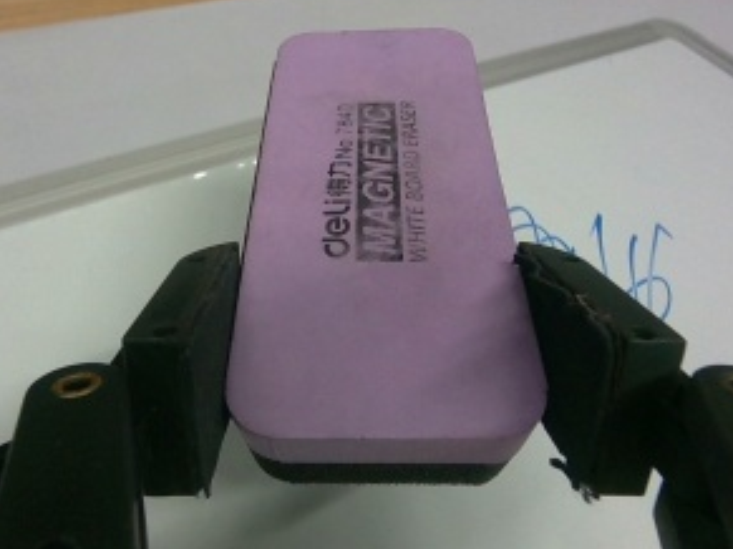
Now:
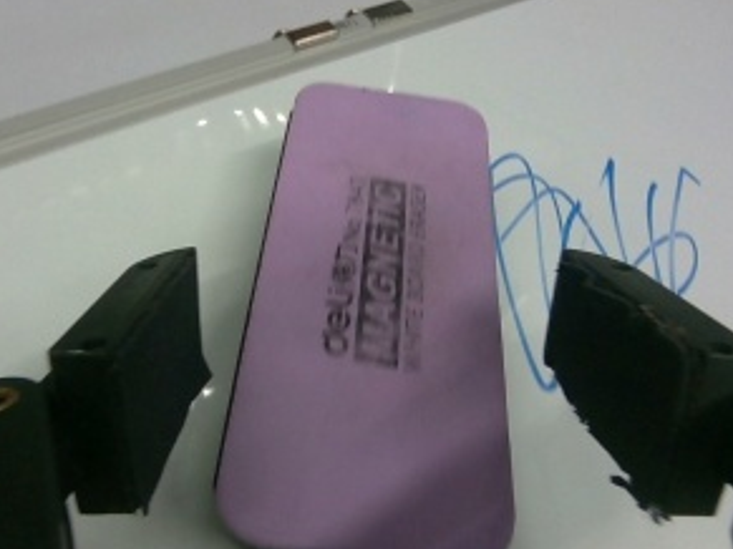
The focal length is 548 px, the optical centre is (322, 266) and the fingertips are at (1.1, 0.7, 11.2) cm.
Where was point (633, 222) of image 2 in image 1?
[618, 266]
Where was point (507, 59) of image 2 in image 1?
[512, 128]
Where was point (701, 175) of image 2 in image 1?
[674, 231]
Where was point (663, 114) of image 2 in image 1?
[642, 179]
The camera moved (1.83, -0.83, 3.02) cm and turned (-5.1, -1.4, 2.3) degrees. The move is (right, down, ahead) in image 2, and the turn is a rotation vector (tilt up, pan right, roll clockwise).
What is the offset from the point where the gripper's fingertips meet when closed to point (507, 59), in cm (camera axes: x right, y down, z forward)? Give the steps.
Same point in image 1: (512, 128)
Lens distortion: small
With the camera's turn undone = (512, 128) rotated by (5.1, 1.4, -2.3) degrees = (526, 65)
Parallax in x = 526 - 507 = 19 px
Pixels from centre = 526 - 322 = 204 px
Depth = (focal length * move right - pixels from centre * move ahead) / parallax = (548 * 1.83 - 204 * 3.02) / 19 = (1002.84 - 616.08) / 19 = 386.76 / 19 = 20.4 cm
Right of the camera = (x - centre x) * depth / focal length = (507 - 322) * 20.4 / 548 = 6.9 cm
Down from the camera = (y - centre y) * depth / focal length = (59 - 266) * 20.4 / 548 = -7.7 cm
From the fingertips = (right, down, depth) - fingertips = (6.9, -7.7, 20.4) - (1.1, 0.7, 11.2) = (5.8, -8.4, 9.2) cm
Is that point where the fingertips would close? no
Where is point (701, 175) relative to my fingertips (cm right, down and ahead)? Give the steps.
Same point in image 1: (674, 231)
Lens distortion: small, but the parallax is too slight for a reliable depth
Estimated depth: about 17.8 cm
Right of the camera: about 12.5 cm
Down from the camera: about -3.0 cm
From the fingertips = (right, down, depth) - fingertips = (12.5, -3.0, 17.8) - (1.1, 0.7, 11.2) = (11.4, -3.7, 6.6) cm
Is that point where the fingertips would close? no
